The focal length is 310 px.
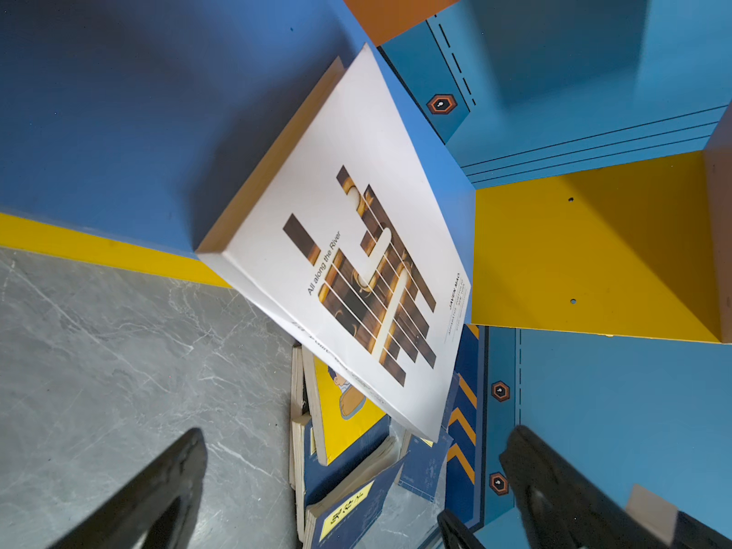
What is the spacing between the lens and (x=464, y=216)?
446mm

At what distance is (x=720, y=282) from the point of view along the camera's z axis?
323 millimetres

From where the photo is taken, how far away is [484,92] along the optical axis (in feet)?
1.499

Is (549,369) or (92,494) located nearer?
(92,494)

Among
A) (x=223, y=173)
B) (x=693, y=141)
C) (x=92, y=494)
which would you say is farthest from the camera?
(x=693, y=141)

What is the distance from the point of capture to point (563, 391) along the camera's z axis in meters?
0.716

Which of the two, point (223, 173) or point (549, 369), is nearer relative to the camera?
point (223, 173)

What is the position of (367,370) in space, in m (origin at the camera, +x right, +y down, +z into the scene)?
(0.000, 0.060, 0.209)

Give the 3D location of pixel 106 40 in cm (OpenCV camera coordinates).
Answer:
(-9.8, -8.3, 11.3)

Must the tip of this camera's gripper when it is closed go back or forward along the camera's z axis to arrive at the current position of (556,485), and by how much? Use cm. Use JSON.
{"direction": "back", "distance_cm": 1.8}

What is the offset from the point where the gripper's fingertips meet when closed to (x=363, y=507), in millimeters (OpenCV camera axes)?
(-2, 258, 344)

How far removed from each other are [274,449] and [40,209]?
0.322 metres

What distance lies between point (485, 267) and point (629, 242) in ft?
0.547

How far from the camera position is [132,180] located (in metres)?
0.119

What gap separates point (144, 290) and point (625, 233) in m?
0.514

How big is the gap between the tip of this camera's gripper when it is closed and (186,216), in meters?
0.114

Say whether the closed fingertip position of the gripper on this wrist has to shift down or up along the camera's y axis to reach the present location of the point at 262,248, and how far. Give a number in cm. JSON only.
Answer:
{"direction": "up", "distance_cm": 6.0}

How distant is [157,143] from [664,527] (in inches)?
12.16

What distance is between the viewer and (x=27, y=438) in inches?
7.51

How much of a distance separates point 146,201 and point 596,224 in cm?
47.3

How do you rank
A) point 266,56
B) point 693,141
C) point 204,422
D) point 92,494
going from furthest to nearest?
1. point 693,141
2. point 204,422
3. point 92,494
4. point 266,56

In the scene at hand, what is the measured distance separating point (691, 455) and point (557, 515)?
2.608ft

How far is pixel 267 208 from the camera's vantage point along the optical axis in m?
0.142

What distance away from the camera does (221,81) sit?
0.149 metres

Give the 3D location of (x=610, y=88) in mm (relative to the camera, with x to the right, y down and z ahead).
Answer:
(336, -239, 427)

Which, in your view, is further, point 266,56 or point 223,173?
point 266,56

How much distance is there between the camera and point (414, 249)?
0.259 m
